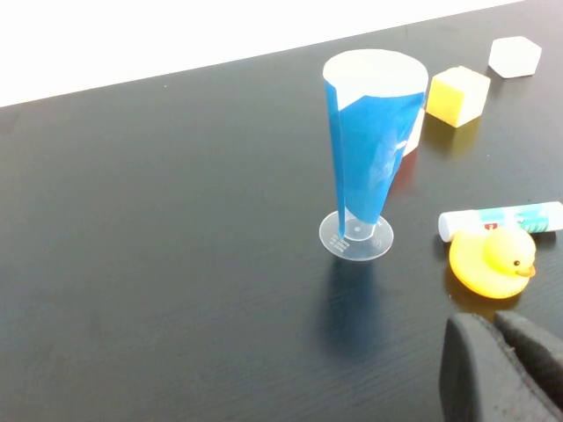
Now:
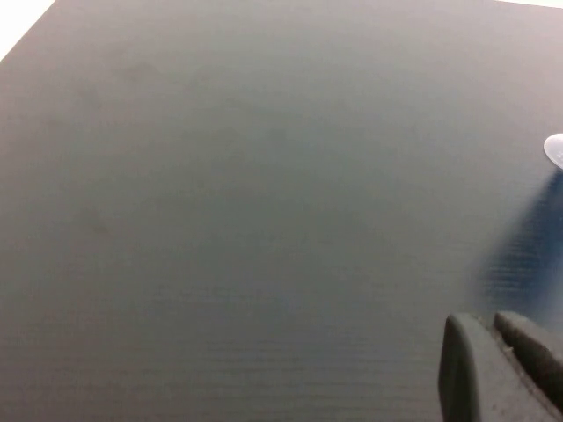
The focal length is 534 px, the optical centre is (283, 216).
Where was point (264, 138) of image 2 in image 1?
[84, 339]
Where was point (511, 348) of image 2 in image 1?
on the gripper
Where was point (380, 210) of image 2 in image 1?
[202, 386]
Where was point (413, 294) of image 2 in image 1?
out of view
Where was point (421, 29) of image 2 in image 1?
[204, 129]
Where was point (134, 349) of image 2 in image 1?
out of view
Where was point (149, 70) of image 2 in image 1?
out of view
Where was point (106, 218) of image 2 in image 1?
out of view
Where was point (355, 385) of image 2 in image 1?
out of view
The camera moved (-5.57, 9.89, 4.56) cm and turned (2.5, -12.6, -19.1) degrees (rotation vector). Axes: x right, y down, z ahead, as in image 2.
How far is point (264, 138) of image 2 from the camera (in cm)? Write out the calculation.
Match in image 1: (84, 339)
Lens distortion: small
With the camera's turn undone = (84, 339) rotated by (-2.5, 12.6, 19.1) degrees = (176, 305)
Parallax in y = 305 − 138 = 167 px
Pixels from centre = 305 − 216 = 89 px
Depth = (focal length × move down − pixels from centre × move ahead) ÷ parallax = (534 × 9.89 − 89 × 4.56) ÷ 167 = (5281.26 − 405.84) ÷ 167 = 4875.42 ÷ 167 = 29.2 cm
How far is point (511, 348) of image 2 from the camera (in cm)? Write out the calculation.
Match in image 1: it moves with the camera, so can't triangulate
Depth by eye ≈ 9.7 cm
